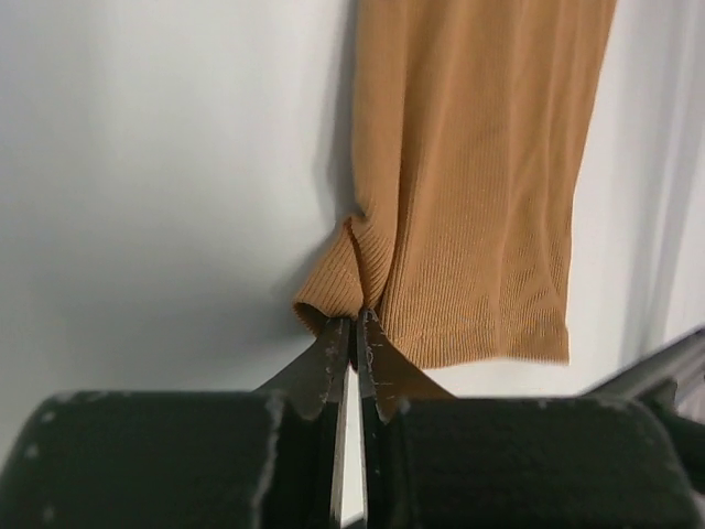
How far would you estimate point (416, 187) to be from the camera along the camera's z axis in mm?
154

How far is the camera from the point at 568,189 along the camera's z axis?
23.2 centimetres

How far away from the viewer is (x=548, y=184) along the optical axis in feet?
0.715

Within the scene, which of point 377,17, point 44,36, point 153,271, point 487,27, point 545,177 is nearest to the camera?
point 44,36

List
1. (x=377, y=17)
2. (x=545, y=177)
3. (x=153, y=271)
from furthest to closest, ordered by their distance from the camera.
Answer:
1. (x=545, y=177)
2. (x=377, y=17)
3. (x=153, y=271)

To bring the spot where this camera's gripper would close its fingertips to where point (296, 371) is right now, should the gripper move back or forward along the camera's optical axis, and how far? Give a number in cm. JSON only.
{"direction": "back", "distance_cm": 6.0}

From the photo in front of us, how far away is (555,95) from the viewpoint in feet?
0.690

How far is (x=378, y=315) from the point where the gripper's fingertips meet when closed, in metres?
0.013

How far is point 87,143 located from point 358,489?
0.155 m

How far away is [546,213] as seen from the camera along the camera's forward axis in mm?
221

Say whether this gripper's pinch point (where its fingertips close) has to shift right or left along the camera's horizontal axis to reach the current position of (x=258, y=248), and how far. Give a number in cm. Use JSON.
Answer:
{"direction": "left", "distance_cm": 2.7}

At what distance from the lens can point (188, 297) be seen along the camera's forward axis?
11.6 centimetres

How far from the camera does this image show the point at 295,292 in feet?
0.455

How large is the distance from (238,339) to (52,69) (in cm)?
7.9

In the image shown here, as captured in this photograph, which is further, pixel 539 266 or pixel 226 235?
pixel 539 266

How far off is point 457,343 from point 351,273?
0.236ft

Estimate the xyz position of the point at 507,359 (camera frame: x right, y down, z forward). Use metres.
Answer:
(0.083, 0.054, 0.236)

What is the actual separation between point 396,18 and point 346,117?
0.115 ft

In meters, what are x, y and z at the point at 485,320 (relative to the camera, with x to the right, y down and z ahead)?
(0.059, 0.027, 0.197)

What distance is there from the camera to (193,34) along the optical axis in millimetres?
105

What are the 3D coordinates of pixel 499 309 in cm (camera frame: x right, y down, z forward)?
(6.9, 2.3, 20.7)

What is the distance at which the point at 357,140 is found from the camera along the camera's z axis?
139 millimetres

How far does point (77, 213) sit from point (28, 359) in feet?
0.113

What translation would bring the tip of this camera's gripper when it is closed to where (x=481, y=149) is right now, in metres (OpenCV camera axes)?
(0.054, -0.064, 0.029)

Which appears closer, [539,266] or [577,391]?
[539,266]

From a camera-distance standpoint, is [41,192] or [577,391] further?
[577,391]

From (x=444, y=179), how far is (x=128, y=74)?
0.113 metres
